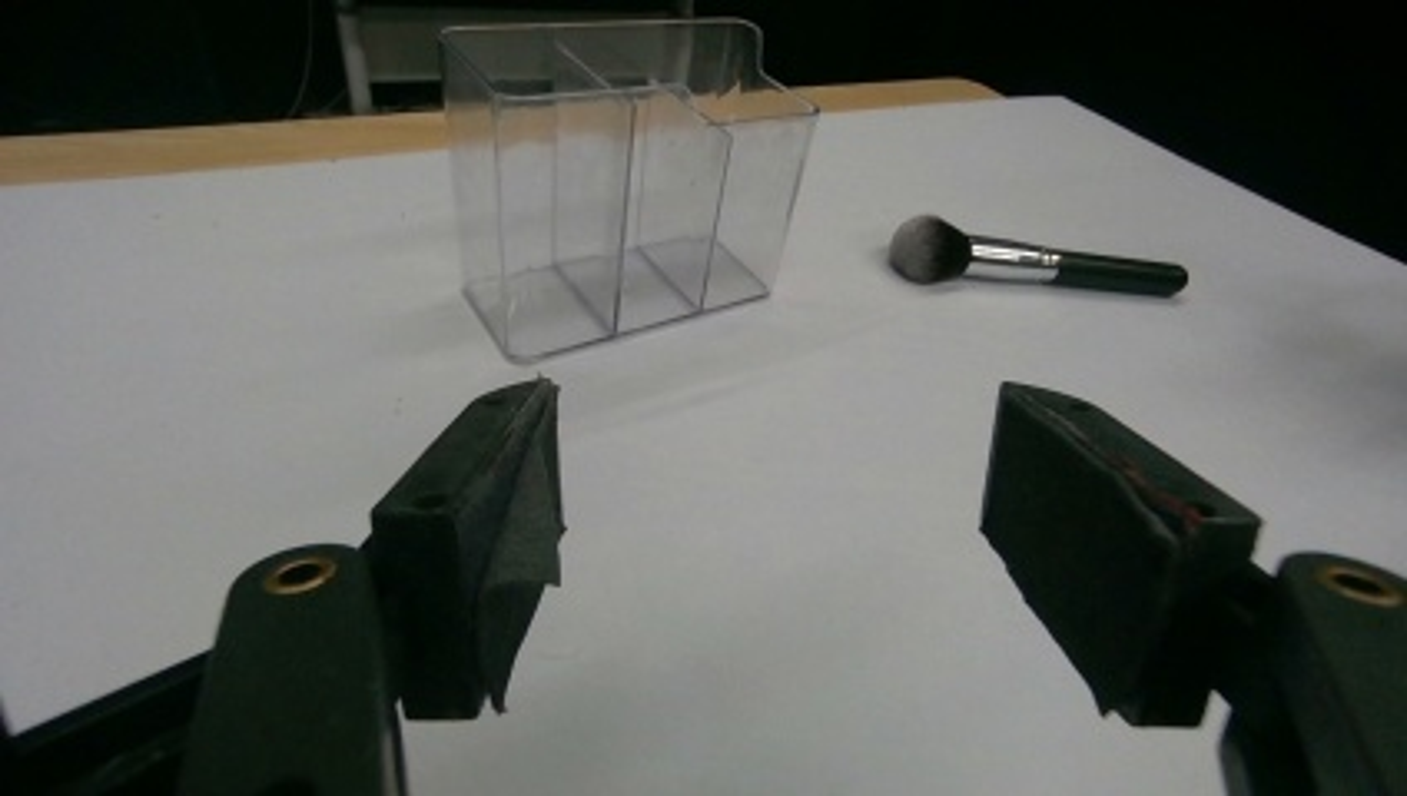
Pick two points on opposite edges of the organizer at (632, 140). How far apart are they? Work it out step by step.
Real span ≈ 13.0 cm
Edges: (457, 197), (800, 164)
Apparent span = √((800 - 457)² + (197 - 164)²) = 345 px
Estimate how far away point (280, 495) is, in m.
0.213
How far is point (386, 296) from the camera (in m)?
0.290
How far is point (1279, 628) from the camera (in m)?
0.061
